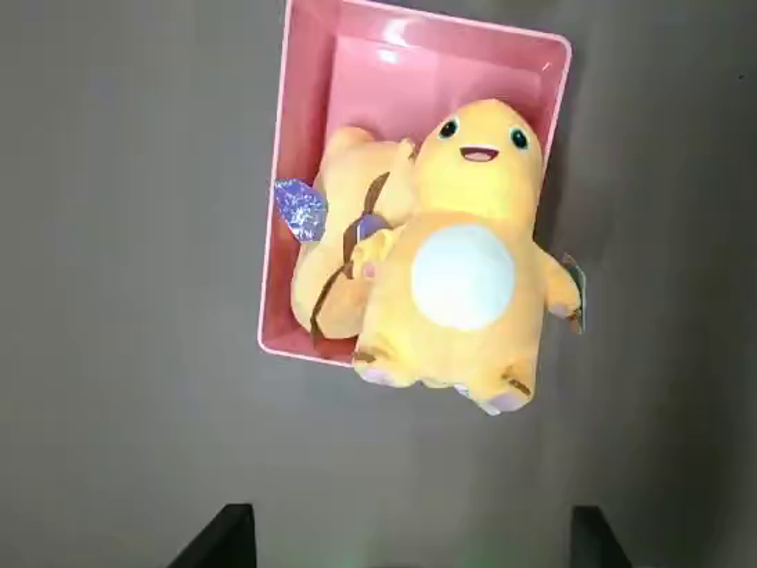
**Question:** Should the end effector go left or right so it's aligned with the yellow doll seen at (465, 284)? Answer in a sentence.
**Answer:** To grasp the yellow doll seen at (465, 284), the jaws have to slide right.

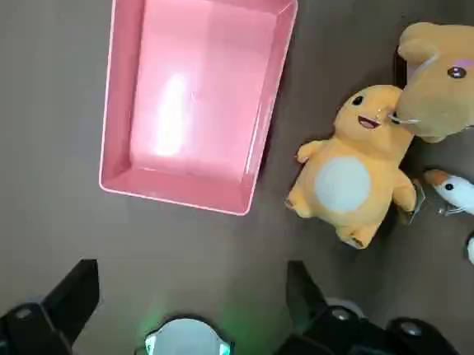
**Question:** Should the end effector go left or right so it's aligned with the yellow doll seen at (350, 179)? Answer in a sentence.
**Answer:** To grasp the yellow doll seen at (350, 179), the jaws have to slide right.

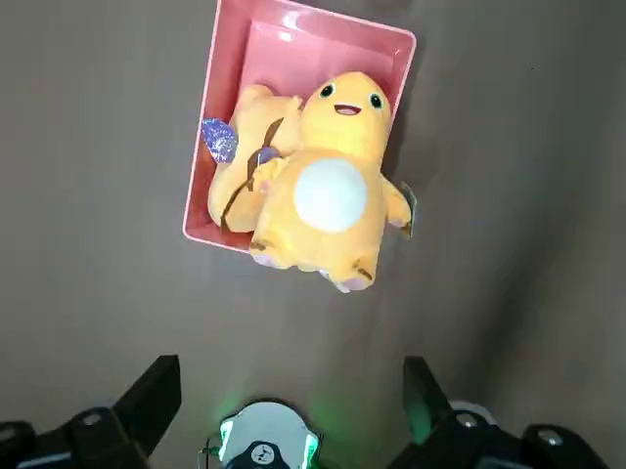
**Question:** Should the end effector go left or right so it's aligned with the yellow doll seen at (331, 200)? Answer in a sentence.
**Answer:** To grasp the yellow doll seen at (331, 200), the jaws have to slide right.

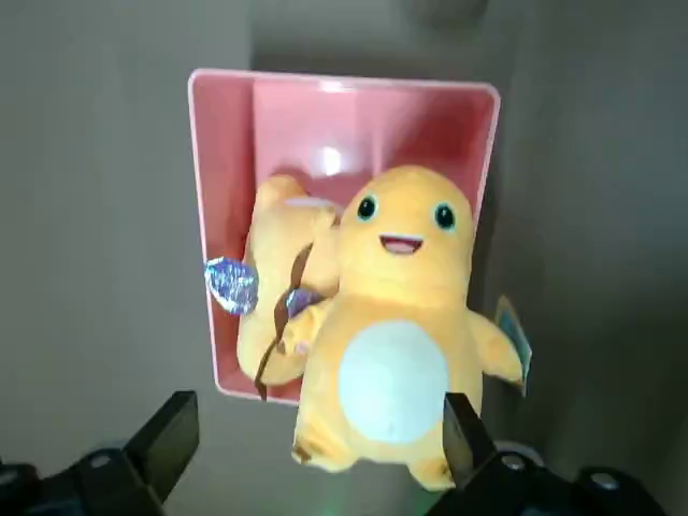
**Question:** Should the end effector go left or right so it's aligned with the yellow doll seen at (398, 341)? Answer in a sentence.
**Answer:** To grasp the yellow doll seen at (398, 341), the jaws have to slide right.

